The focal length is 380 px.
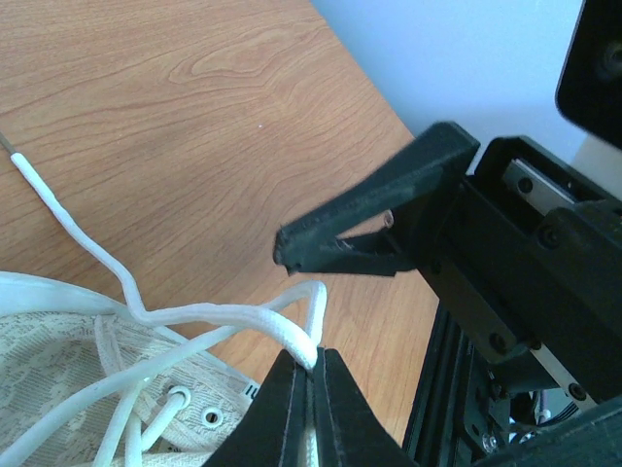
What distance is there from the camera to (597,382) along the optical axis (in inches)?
4.37

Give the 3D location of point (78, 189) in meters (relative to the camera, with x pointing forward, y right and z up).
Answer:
(0.205, -0.125, 0.025)

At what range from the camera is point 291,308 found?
267mm

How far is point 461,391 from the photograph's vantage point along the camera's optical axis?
1.155 ft

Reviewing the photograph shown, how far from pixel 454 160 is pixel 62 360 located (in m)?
0.160

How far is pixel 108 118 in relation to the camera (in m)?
0.236

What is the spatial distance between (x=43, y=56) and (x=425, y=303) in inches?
14.40

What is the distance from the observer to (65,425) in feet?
0.426

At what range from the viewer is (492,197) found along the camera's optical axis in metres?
0.142

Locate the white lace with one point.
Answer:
(244,313)

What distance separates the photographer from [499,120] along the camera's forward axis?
56.3 centimetres

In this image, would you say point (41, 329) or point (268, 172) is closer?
point (41, 329)

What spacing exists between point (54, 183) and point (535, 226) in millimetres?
223

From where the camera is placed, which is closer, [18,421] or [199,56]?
[18,421]

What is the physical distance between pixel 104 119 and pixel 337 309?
20.8 centimetres

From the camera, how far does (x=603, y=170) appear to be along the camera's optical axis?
117 millimetres

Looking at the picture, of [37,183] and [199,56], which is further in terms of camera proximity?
[199,56]

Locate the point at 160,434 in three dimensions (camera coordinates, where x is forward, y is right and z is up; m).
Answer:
(0.133, -0.052, -0.070)
